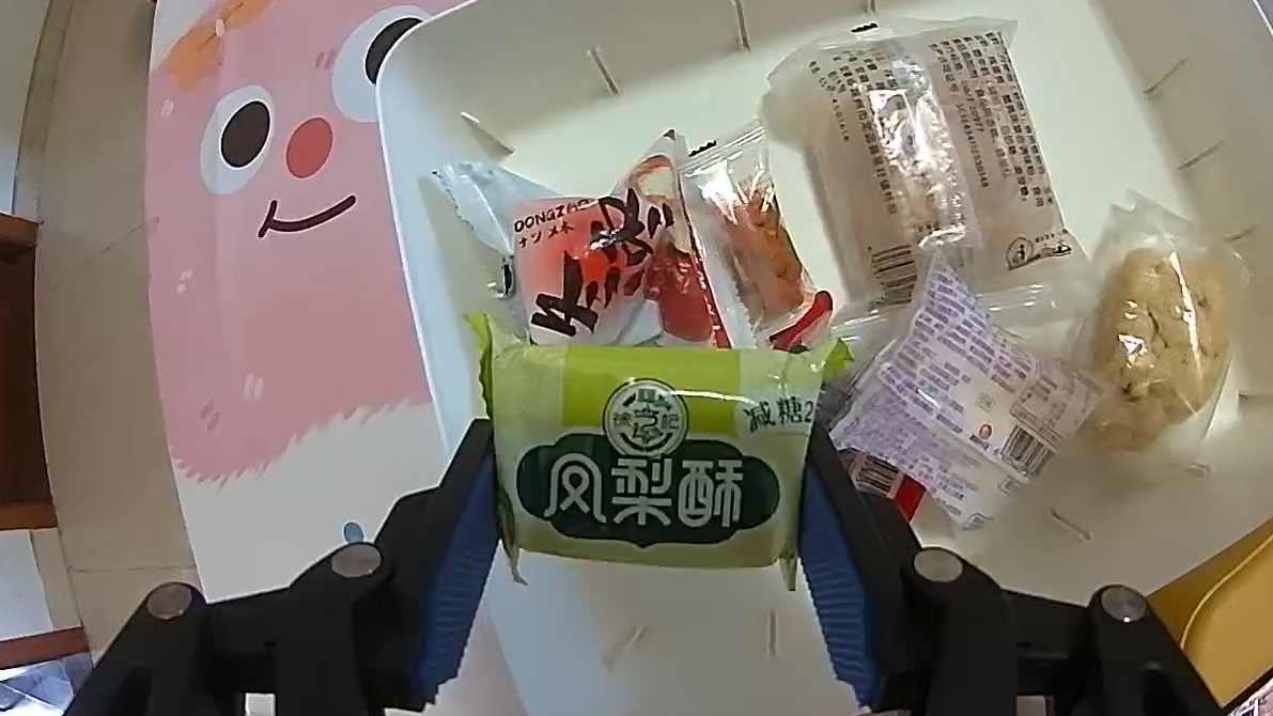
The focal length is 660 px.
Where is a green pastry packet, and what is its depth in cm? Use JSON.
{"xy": [643, 456], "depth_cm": 10.5}
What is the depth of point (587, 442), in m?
0.10
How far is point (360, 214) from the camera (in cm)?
30.0
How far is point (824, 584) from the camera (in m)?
0.09
